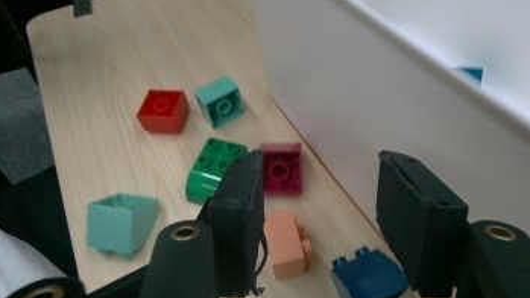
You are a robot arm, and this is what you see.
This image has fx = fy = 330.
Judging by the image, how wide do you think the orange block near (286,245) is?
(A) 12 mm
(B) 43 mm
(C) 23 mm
C
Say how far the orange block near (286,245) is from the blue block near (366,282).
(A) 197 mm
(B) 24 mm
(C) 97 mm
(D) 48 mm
D
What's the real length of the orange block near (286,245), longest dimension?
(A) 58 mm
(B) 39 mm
B
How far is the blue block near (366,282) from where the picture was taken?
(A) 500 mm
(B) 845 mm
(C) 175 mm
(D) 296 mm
C
